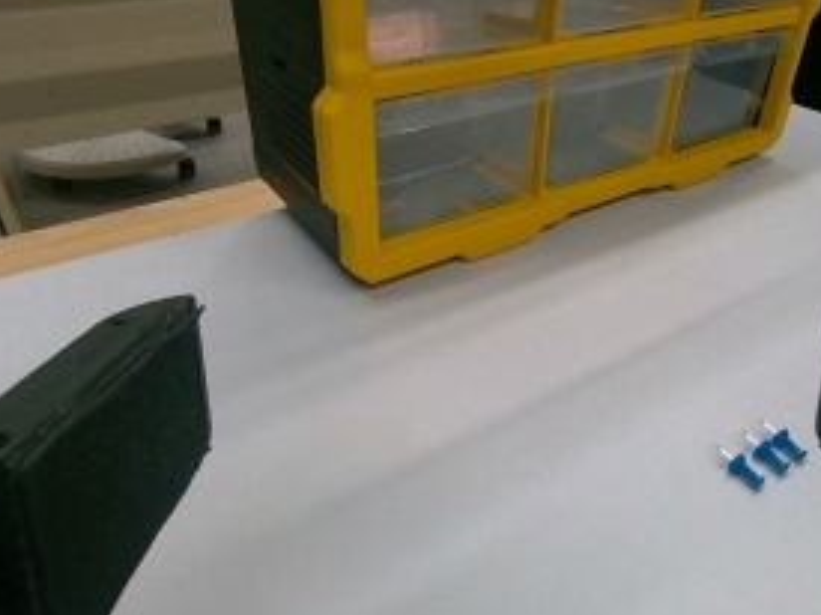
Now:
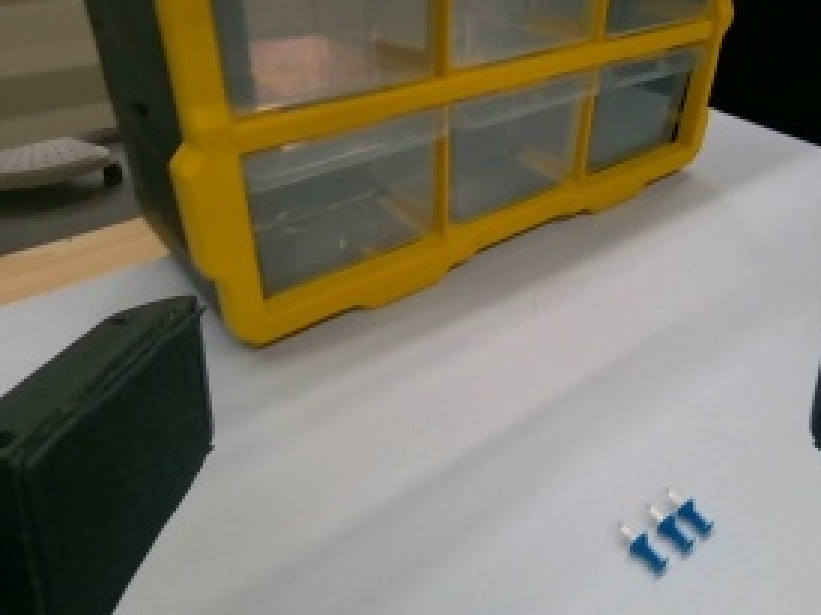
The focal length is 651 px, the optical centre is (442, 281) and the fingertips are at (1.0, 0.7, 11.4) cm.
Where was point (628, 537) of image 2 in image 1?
[726, 458]
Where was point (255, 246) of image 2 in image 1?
[378, 188]
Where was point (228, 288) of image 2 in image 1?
[351, 225]
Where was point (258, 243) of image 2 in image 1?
[380, 186]
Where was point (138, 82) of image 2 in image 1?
[280, 35]
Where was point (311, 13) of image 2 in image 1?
out of view
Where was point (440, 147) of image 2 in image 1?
[542, 110]
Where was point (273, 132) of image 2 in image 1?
[403, 82]
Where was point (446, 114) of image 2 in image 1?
[551, 79]
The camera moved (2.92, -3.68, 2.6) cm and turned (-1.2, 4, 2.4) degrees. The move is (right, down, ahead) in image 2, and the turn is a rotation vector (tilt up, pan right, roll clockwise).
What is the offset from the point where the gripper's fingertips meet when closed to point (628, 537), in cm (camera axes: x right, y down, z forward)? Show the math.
Same point in image 1: (726, 458)
Lens distortion: small
With the camera's turn undone = (726, 458) rotated by (1.2, -4, -2.4) degrees = (679, 428)
Disparity in y = 428 - 537 = -109 px
Pixels from centre = 428 - 281 = 147 px
Depth = (focal length · move down - pixels from centre · move ahead) / disparity = (651 · (-3.68) - 147 · 2.6) / (-109) = (-2395.68 - 382.2) / (-109) = -2777.88 / (-109) = 25.5 cm
Right of the camera = (x - centre x) · depth / focal length = (628 - 442) · 25.5 / 651 = 7.3 cm
Down from the camera = (y - centre y) · depth / focal length = (537 - 281) · 25.5 / 651 = 10.0 cm
Offset = (right, down, depth) - fingertips = (7.3, 10.0, 25.5) - (1.0, 0.7, 11.4) = (6.3, 9.3, 14.1) cm
Between the fingers? no
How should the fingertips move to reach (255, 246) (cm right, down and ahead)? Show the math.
Same point in image 1: (378, 188)
Lens distortion: small
With the camera's turn undone = (378, 188) rotated by (1.2, -4, -2.4) degrees = (327, 177)
Disparity in x = 327 - 255 = 72 px
Pixels from centre = 327 - 442 = -115 px
Depth = (focal length · move right - pixels from centre · move ahead) / disparity = (651 · 2.92 - (-115) · 2.6) / 72 = (1900.92 - (-299)) / 72 = 2199.92 / 72 = 30.6 cm
Right of the camera = (x - centre x) · depth / focal length = (255 - 442) · 30.6 / 651 = -8.8 cm
Down from the camera = (y - centre y) · depth / focal length = (246 - 281) · 30.6 / 651 = -1.6 cm
Offset = (right, down, depth) - fingertips = (-8.8, -1.6, 30.6) - (1.0, 0.7, 11.4) = (-9.8, -2.3, 19.2) cm
Between the fingers? no
